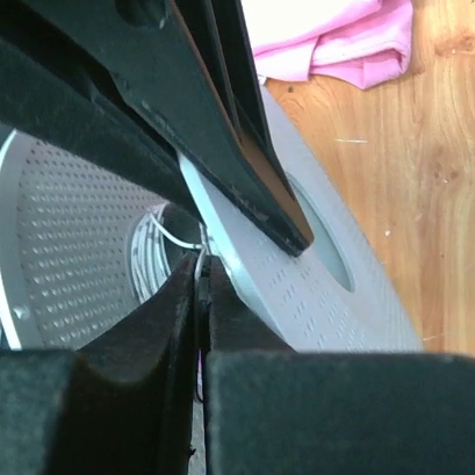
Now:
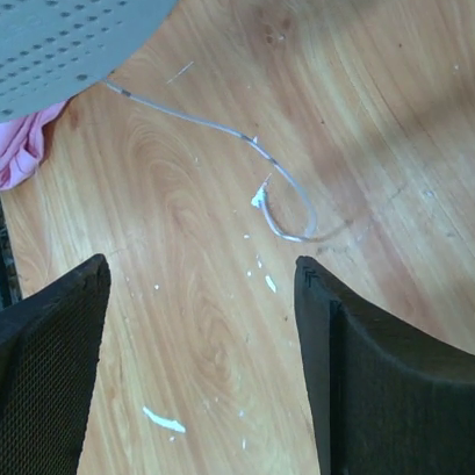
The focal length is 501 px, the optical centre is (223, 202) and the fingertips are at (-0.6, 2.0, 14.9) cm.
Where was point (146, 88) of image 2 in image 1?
[315, 129]
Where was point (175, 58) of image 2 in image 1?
[354, 128]
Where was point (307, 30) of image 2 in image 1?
[466, 191]
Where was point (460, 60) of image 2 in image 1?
out of view
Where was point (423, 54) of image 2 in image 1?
out of view
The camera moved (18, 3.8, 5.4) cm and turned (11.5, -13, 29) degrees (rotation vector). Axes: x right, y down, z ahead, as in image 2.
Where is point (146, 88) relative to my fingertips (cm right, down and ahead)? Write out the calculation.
Same point in image 1: (315, 129)
Lens distortion: small
With the camera's turn undone = (315, 129) rotated by (-11.5, 13, -29) degrees = (407, 159)
Disparity in x = 407 - 146 = 261 px
Pixels from centre = 407 - 223 = 184 px
Depth = (focal length · move right - pixels from centre · move ahead) / disparity = (501 · 18 - 184 · 5.4) / 261 = (9018 - 993.6) / 261 = 8024.4 / 261 = 30.7 cm
Right of the camera = (x - centre x) · depth / focal length = (146 - 223) · 30.7 / 501 = -4.7 cm
Down from the camera = (y - centre y) · depth / focal length = (88 - 202) · 30.7 / 501 = -7.0 cm
Offset = (right, down, depth) - fingertips = (-4.7, -7.0, 30.7) - (-0.6, 2.0, 14.9) = (-4.1, -9.0, 15.8) cm
Between the fingers? no
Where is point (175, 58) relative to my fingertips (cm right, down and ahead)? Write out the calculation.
Same point in image 1: (354, 128)
Lens distortion: small
With the camera's turn undone = (354, 128) rotated by (-11.5, 13, -29) degrees = (444, 137)
Disparity in x = 444 - 175 = 269 px
Pixels from centre = 444 - 223 = 221 px
Depth = (focal length · move right - pixels from centre · move ahead) / disparity = (501 · 18 - 221 · 5.4) / 269 = (9018 - 1193.4) / 269 = 7824.6 / 269 = 29.1 cm
Right of the camera = (x - centre x) · depth / focal length = (175 - 223) · 29.1 / 501 = -2.8 cm
Down from the camera = (y - centre y) · depth / focal length = (58 - 202) · 29.1 / 501 = -8.4 cm
Offset = (right, down, depth) - fingertips = (-2.8, -8.4, 29.1) - (-0.6, 2.0, 14.9) = (-2.2, -10.4, 14.2) cm
Between the fingers? no
